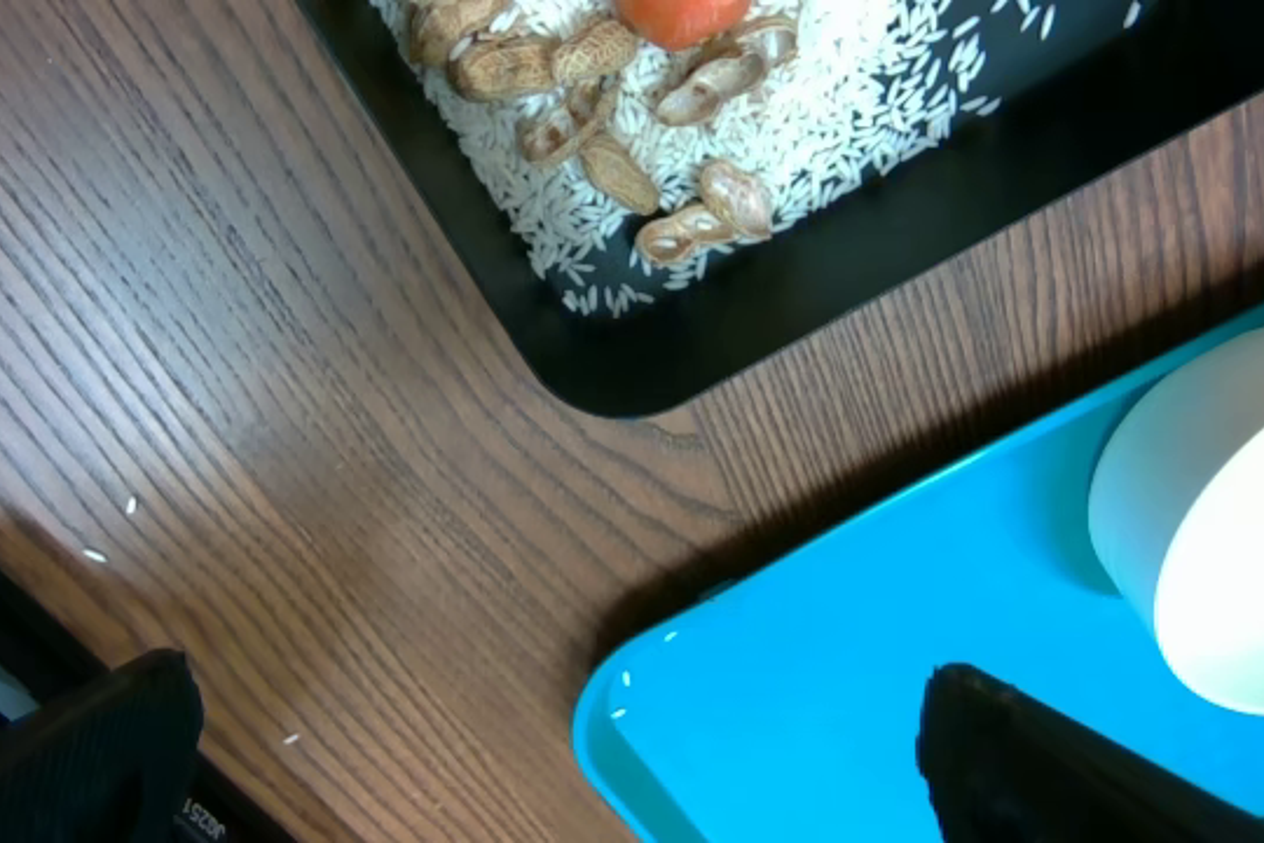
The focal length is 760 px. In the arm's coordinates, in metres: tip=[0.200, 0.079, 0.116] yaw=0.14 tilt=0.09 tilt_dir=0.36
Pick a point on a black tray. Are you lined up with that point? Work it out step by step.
Black tray: pixel (1103, 92)
Spot straight below the gripper: (518, 357)
Offset right in the image ≈ 0.135 m
Offset up in the image ≈ 0.068 m
Image right, in the arm's axes = (cos(yaw), sin(yaw)) = (cos(0.14), sin(0.14)) = (0.990, 0.140)
Image up, in the arm's axes = (-sin(yaw), cos(yaw)) = (-0.140, 0.990)
Move = offset right × image right + offset up × image up = 0.135 × (0.990, 0.140) + 0.068 × (-0.140, 0.990) = (0.124, 0.086) m
New position = tip + move = (0.200, 0.079) + (0.124, 0.086) = (0.324, 0.165) m
Distance to move = √(0.124² + 0.086²) = 0.151 m
Lined up (within 0.02 m)? 0.151 ≥ 0.02, so no
